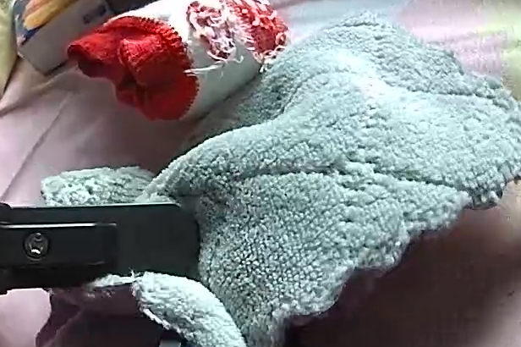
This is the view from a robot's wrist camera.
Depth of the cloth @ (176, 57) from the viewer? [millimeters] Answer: 146 mm.
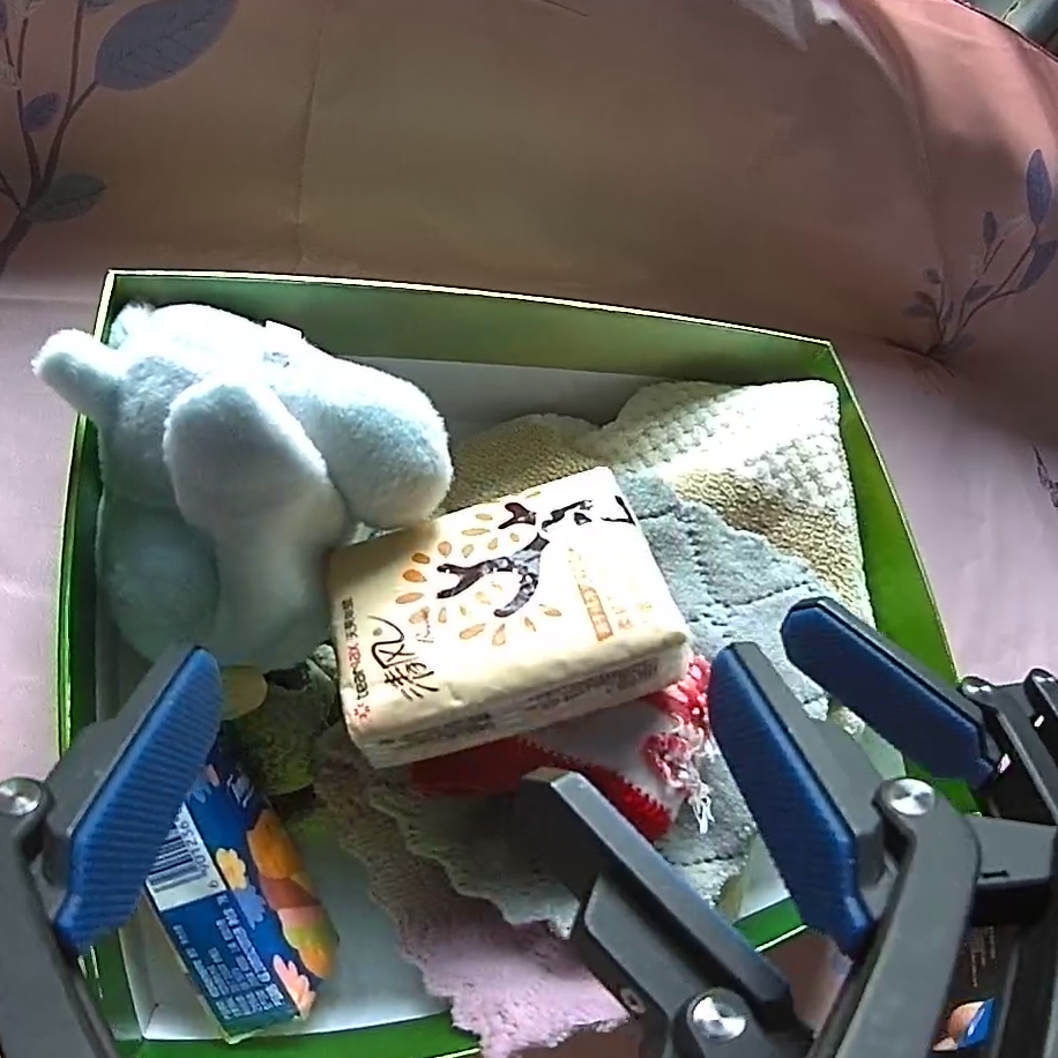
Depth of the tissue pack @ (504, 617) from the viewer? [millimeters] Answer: 143 mm.
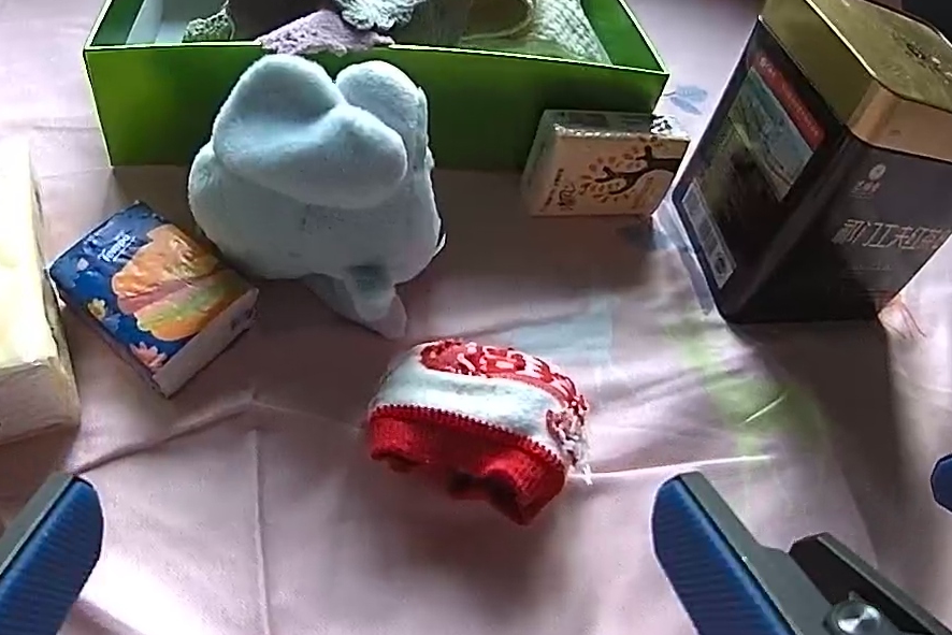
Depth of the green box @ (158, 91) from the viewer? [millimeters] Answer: 272 mm.
